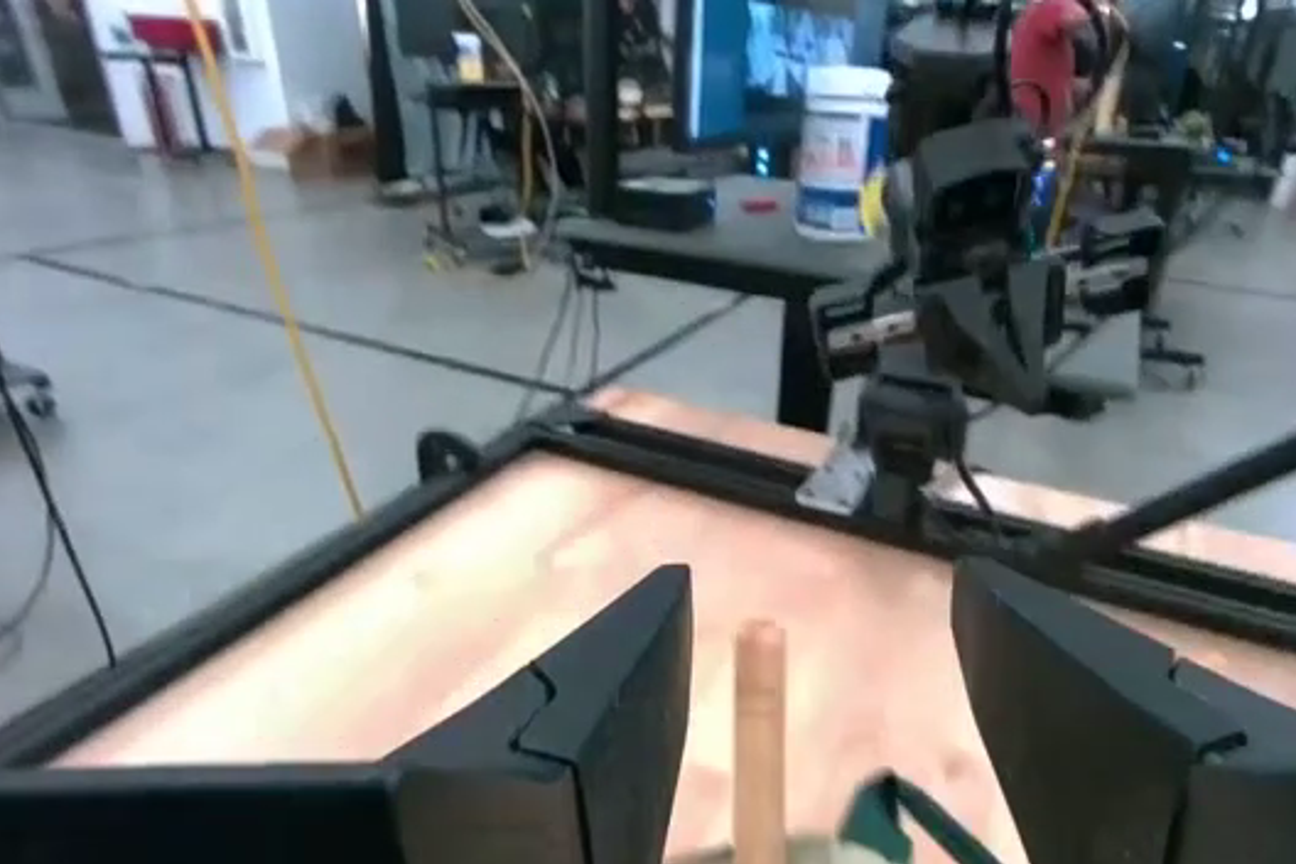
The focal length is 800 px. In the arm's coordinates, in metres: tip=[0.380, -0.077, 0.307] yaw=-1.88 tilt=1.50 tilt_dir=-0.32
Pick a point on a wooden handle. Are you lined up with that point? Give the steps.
Wooden handle: at (762, 641)
Going straight down, the gripper lands: below the image
Gap right in the image ≈ 0.006 m
Gap up in the image ≈ 0.109 m
Image right, in the arm's axes = (cos(yaw), sin(yaw)) = (cos(-1.88), sin(-1.88)) = (-0.304, -0.953)
Image up, in the arm's axes = (-sin(yaw), cos(yaw)) = (0.953, -0.304)
Move = gap right × image right + gap up × image up = 0.006 × (-0.304, -0.953) + 0.109 × (0.953, -0.304) = (0.102, -0.039) m
Goal = tip + move = (0.380, -0.077) + (0.102, -0.039) = (0.482, -0.116) m
Distance to move = √(0.102² + (-0.039)²) = 0.109 m
Lined up (within 0.02 m)? 0.109 ≥ 0.02, so no
